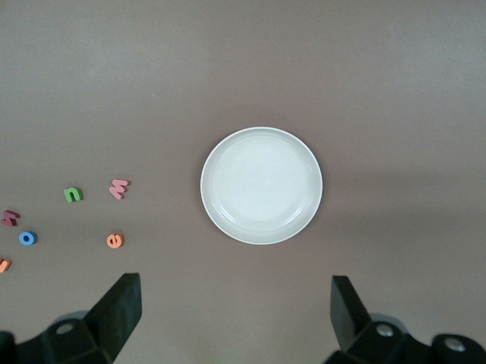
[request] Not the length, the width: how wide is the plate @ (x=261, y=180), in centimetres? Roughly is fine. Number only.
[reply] 20
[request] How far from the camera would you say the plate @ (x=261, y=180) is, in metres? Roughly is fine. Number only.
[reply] 0.55
